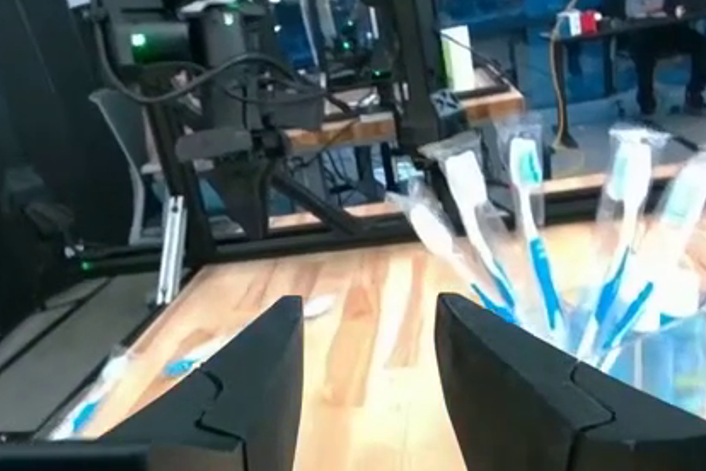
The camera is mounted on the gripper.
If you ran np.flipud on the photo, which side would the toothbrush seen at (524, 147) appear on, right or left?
Right.
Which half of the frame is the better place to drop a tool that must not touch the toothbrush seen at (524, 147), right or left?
Left.
